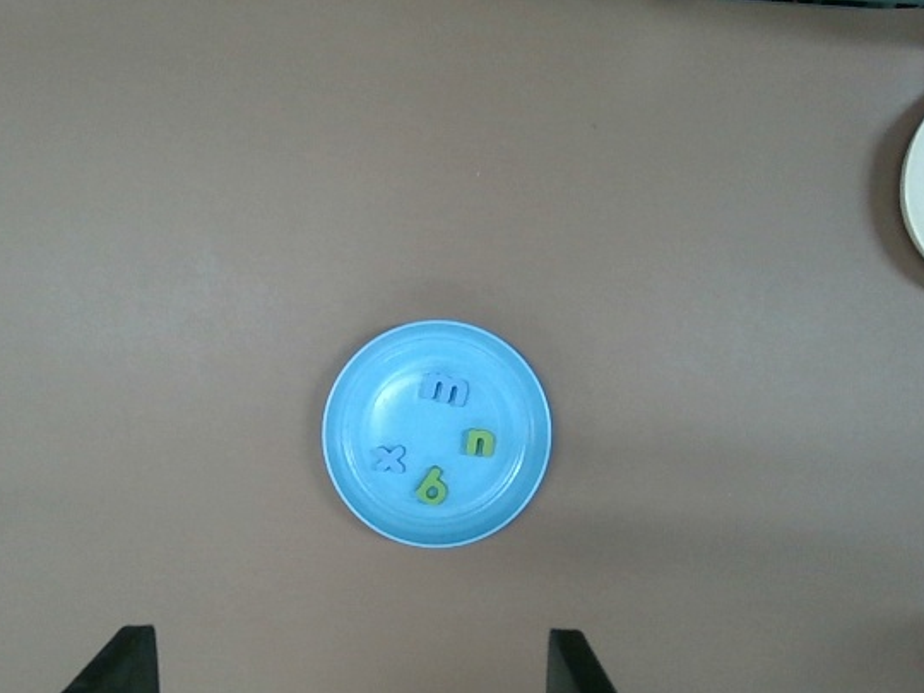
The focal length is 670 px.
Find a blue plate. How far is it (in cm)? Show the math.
Pixel: (356, 485)
Edges: (322, 434), (551, 434)
Size in the image = 551 - 322 = 229 px
True size ≈ 20.1 cm
Depth = focal length * true size / size in the image = 670 * 20.1 / 229 = 58.8 cm
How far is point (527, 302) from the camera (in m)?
0.599
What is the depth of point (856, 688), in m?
0.623
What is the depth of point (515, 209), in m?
0.594
